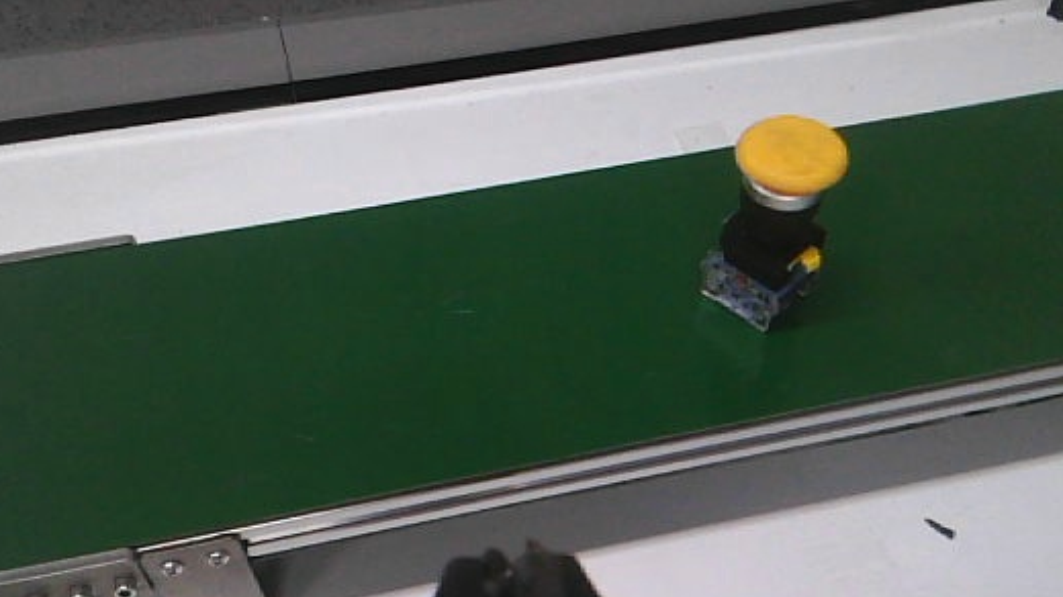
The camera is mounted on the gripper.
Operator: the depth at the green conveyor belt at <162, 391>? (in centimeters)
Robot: 38.4
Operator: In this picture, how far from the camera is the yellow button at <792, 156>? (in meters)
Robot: 0.358
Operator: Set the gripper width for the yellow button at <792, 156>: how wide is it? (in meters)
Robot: 0.038
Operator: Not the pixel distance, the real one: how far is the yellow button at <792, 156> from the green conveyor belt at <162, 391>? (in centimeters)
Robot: 24.8
